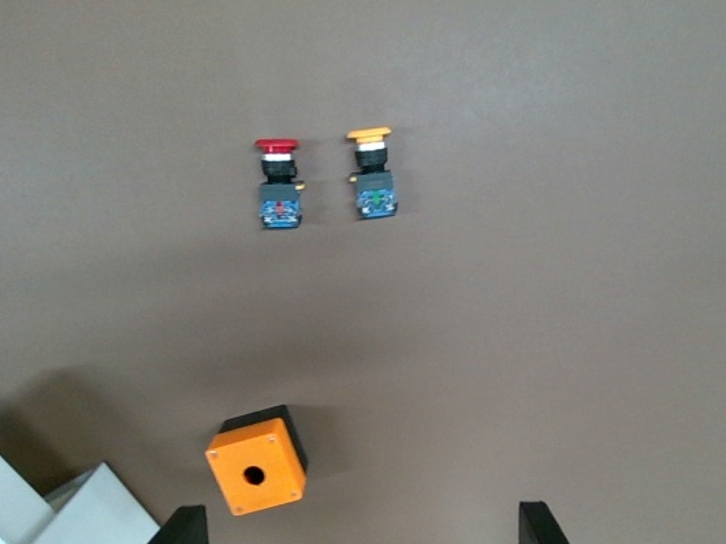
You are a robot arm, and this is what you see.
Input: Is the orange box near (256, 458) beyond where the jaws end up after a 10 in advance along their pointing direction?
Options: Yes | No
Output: Yes
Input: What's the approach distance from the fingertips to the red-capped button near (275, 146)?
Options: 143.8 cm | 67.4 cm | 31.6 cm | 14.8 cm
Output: 31.6 cm
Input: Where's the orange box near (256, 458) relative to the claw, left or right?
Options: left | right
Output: left
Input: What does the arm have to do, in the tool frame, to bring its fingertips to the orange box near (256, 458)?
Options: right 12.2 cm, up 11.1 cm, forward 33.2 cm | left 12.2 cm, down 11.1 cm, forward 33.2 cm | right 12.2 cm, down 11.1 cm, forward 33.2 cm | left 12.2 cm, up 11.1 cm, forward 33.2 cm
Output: left 12.2 cm, down 11.1 cm, forward 33.2 cm
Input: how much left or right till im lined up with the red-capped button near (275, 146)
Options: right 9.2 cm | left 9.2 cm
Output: left 9.2 cm
